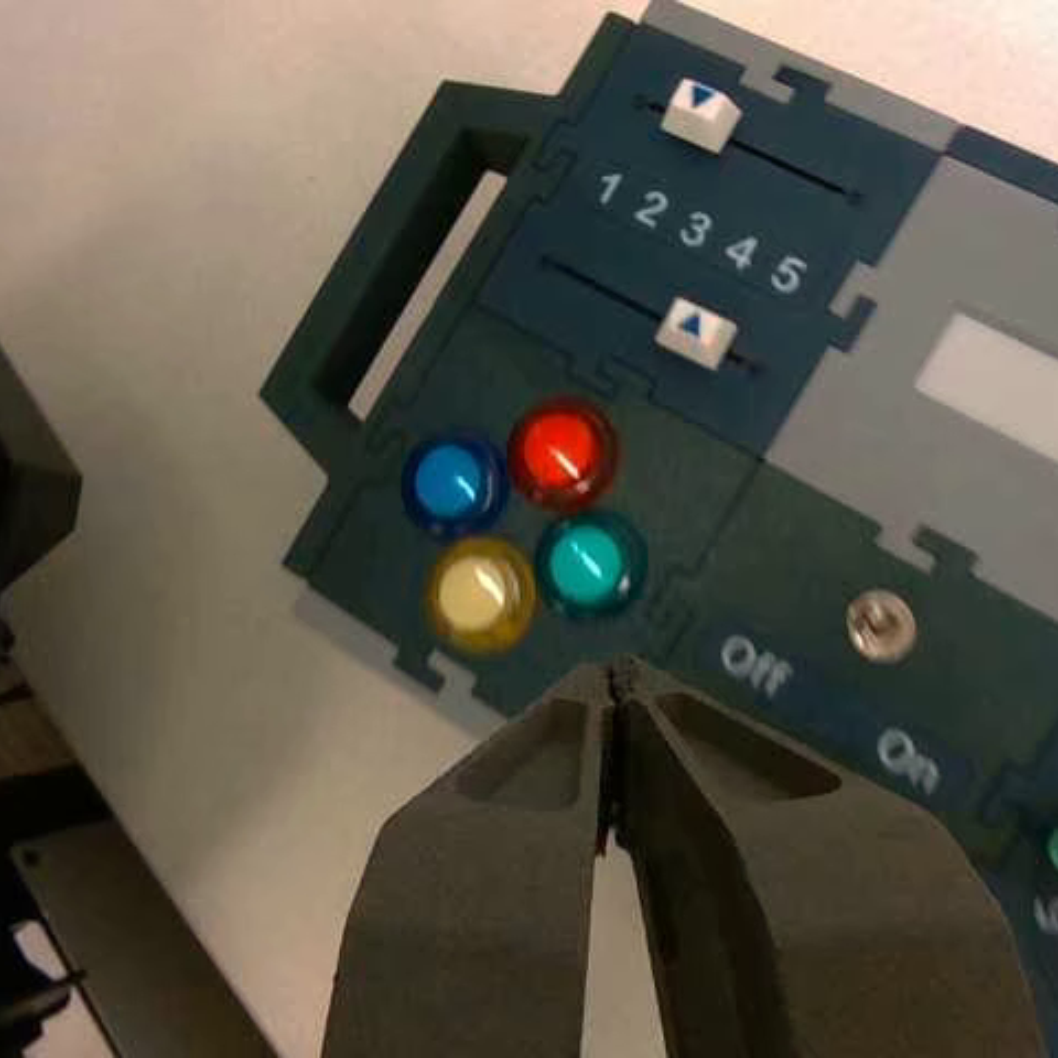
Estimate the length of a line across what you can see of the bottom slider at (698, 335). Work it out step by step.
True span ≈ 2.0 cm
Edges: (663, 318), (728, 350)
Span in the image = √((728 − 663)² + (350 − 318)²) = 72 px
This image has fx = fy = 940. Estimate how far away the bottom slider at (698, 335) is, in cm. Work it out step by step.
Depth = focal length × true span / span in the image = 940 × 2.0 / 72 = 26.1 cm
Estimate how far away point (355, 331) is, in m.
0.300
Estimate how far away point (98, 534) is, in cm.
40.3
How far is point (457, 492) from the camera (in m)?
0.269
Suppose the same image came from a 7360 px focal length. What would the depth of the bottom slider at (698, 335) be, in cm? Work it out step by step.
Depth = focal length × true span / span in the image = 7360 × 2.0 / 72 = 204.4 cm
